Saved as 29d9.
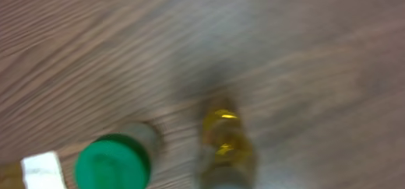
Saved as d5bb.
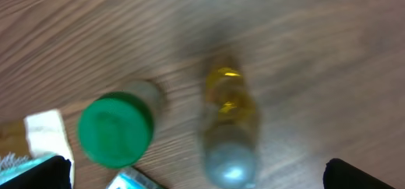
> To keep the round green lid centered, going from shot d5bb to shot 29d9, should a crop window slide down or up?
down
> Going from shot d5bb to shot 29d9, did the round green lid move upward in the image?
no
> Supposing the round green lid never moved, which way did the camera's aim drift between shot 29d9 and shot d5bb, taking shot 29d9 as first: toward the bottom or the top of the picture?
the bottom
